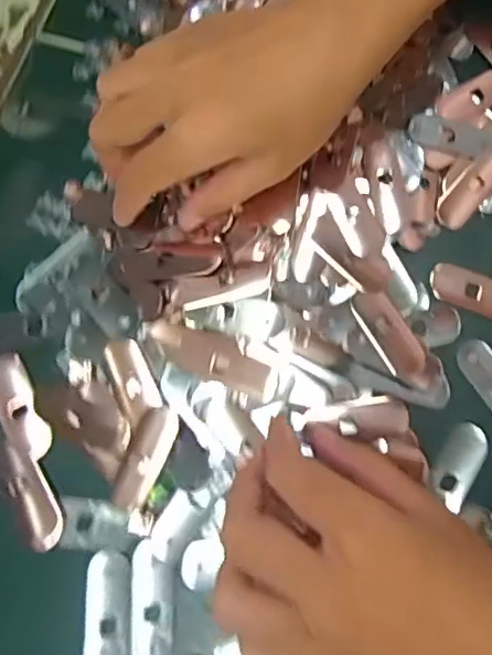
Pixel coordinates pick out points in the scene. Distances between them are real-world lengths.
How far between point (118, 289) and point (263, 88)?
129mm

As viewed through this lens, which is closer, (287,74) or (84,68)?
(287,74)

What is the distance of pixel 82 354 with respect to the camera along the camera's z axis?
0.329 m

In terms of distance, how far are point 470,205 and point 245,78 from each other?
0.145 m

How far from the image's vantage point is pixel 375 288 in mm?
313

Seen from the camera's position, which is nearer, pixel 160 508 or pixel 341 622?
pixel 341 622

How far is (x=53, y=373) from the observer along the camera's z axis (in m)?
0.331

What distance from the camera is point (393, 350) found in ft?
1.023

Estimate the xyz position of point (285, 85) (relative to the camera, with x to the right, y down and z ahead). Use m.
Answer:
(0.016, -0.102, 0.249)

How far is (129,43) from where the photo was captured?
0.346m

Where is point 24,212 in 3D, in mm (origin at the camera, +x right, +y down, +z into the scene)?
(-116, -64, 344)

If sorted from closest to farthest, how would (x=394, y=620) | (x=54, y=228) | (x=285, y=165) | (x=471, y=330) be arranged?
(x=394, y=620), (x=285, y=165), (x=471, y=330), (x=54, y=228)

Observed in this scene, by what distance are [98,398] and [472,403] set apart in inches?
7.13

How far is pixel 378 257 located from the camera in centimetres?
31.0

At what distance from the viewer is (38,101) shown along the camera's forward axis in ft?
1.160

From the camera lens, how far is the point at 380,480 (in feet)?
0.907

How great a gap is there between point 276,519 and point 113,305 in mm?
131

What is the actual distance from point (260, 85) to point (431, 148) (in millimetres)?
115

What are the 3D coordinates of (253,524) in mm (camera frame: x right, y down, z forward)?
(5, 72, 259)

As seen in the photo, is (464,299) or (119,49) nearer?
(464,299)

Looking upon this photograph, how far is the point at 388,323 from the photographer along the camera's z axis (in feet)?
1.028

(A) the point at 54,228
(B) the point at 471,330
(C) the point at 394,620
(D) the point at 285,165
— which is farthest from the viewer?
(A) the point at 54,228

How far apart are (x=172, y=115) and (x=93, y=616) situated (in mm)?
223
